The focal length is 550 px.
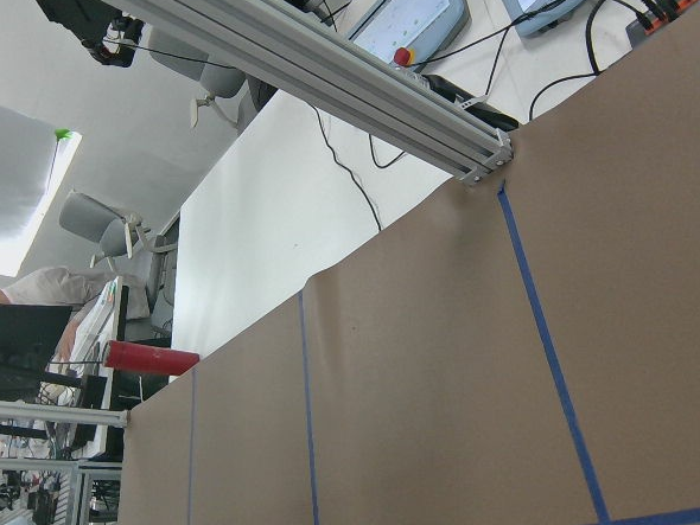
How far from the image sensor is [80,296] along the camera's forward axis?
8.567ft

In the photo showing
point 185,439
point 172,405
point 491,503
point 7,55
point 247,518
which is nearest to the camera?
point 491,503

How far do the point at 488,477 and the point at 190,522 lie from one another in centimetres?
68.9

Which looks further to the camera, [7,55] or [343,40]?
[7,55]

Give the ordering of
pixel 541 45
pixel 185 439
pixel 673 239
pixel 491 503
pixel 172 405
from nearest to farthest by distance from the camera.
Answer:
pixel 673 239
pixel 491 503
pixel 541 45
pixel 185 439
pixel 172 405

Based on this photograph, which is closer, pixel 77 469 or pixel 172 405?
pixel 172 405

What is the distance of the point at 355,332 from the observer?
763mm

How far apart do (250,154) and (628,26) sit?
39.65 inches

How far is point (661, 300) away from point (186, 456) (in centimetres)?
92.5

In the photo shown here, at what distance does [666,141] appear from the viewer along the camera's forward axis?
0.484 m

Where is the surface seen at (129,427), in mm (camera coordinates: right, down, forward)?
(-555, 416, 1379)

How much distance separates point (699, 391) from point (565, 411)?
0.113 m

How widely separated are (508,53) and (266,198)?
2.265 ft

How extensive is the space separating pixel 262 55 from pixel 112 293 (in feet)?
6.558

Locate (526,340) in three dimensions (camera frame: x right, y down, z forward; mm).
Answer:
(175, 78, 548)

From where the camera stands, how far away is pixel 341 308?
0.800 meters

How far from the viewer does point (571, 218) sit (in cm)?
54.0

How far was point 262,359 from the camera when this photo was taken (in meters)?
0.946

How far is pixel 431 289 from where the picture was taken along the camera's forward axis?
66.7 centimetres

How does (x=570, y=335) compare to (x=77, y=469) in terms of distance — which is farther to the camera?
(x=77, y=469)

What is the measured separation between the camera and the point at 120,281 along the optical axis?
2222mm

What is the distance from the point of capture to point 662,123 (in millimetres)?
491

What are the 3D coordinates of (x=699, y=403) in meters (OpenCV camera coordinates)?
(0.264, 0.107, 0.417)
